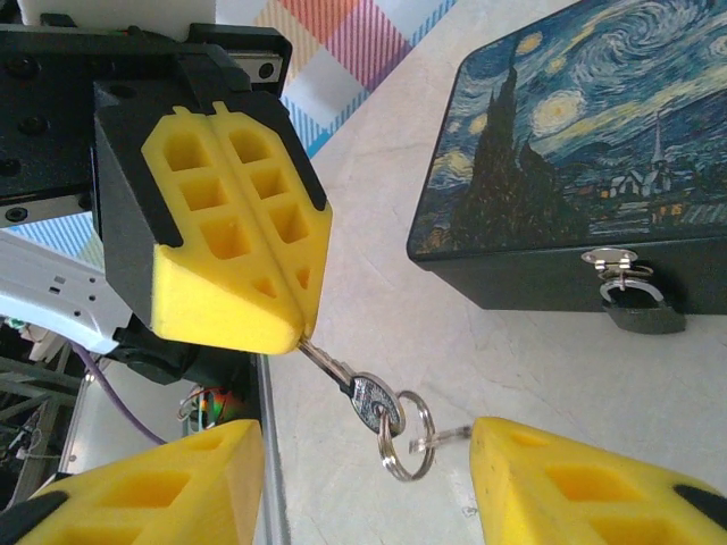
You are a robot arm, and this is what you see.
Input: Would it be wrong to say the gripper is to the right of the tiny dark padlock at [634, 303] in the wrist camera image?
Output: yes
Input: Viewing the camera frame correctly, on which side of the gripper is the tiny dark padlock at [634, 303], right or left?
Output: right
